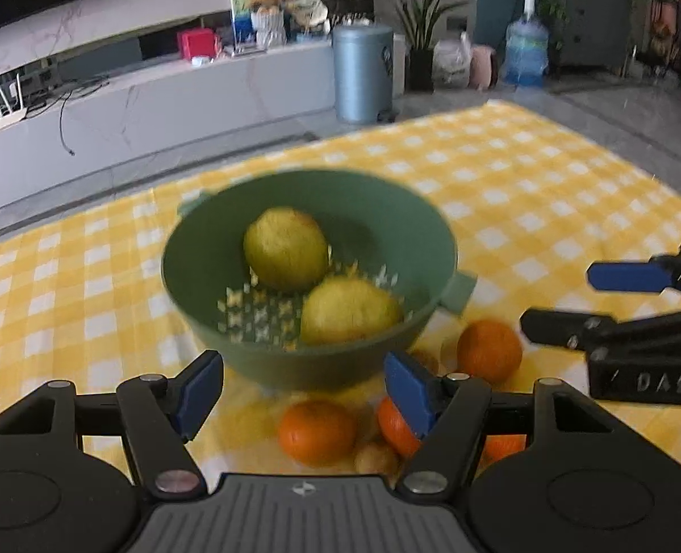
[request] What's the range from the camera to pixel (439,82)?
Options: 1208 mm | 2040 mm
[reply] 2040 mm
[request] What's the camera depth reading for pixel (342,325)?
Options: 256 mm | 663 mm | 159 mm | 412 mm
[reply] 256 mm
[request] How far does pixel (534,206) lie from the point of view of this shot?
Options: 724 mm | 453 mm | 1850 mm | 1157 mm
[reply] 453 mm
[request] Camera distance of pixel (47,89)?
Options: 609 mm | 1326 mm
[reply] 1326 mm
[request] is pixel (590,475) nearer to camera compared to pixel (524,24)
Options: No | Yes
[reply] Yes
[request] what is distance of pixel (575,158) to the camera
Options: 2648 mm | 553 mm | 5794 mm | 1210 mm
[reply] 553 mm
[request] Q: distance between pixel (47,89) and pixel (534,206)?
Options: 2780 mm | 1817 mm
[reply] 1817 mm
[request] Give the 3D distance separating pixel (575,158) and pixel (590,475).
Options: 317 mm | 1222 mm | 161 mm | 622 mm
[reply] 622 mm
